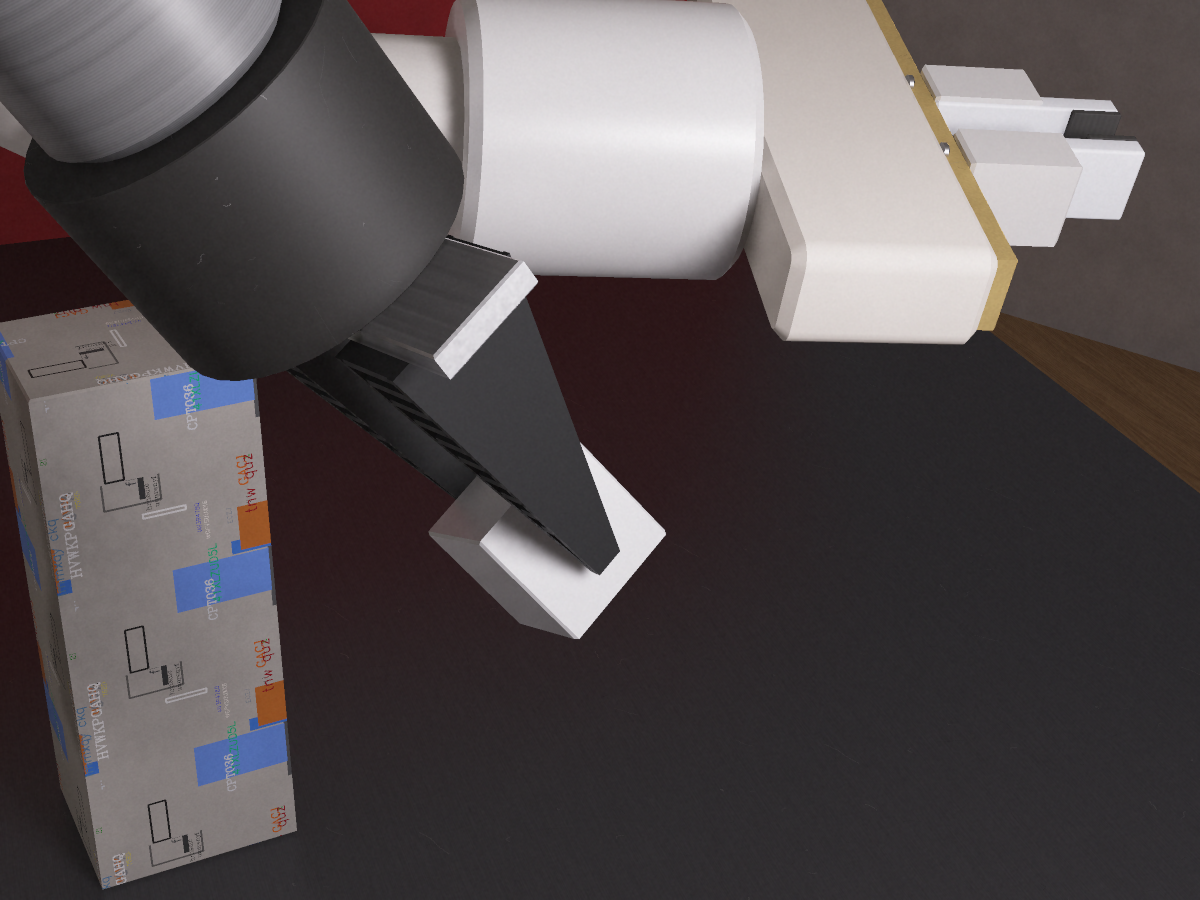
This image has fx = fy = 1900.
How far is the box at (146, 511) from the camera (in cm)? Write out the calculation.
Real size ~ 20.5 cm
Opposite edges: (113, 302), (202, 859)
Size in the image = sqrt((202 - 113)**2 + (859 - 302)**2) = 564 px
Depth = focal length * real size / size in the image = 1900 * 20.5 / 564 = 69.1 cm
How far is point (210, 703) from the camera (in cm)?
66.7
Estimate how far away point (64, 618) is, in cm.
62.7
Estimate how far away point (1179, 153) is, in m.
2.732
